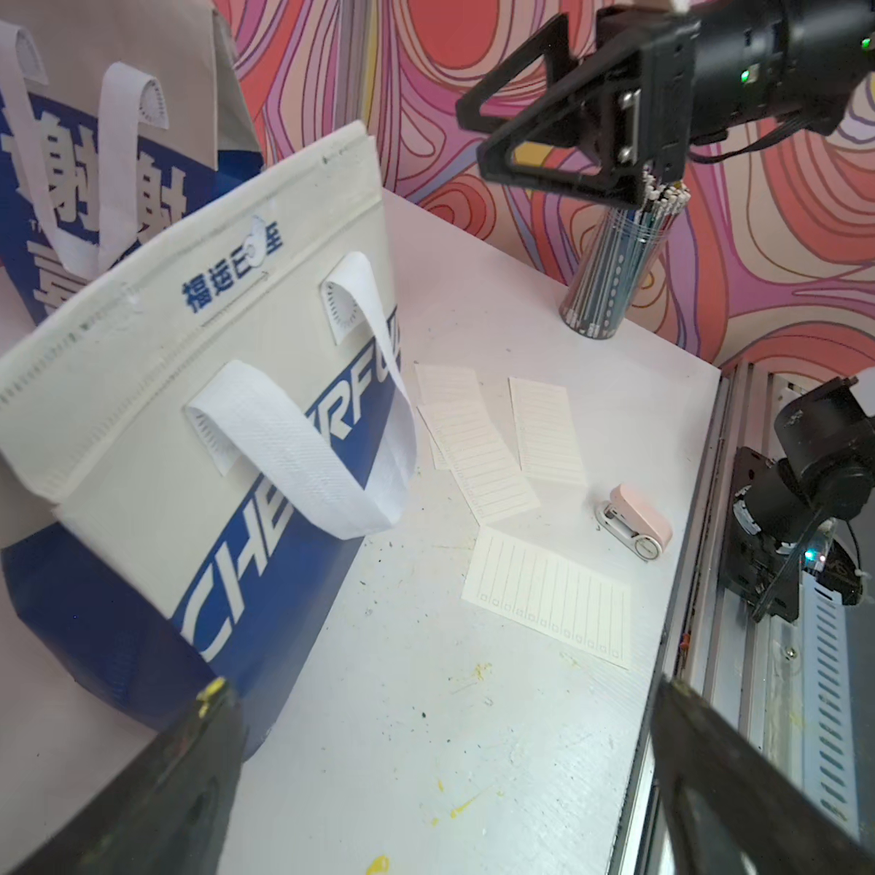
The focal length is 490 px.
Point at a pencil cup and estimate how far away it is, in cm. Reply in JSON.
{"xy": [620, 271], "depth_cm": 60.4}
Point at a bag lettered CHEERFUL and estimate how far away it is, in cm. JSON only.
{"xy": [194, 453], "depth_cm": 16.4}
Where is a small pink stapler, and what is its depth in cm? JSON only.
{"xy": [639, 523], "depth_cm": 43.9}
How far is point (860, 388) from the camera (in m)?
0.397
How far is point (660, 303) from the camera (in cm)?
74.6
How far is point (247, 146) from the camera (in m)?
0.332
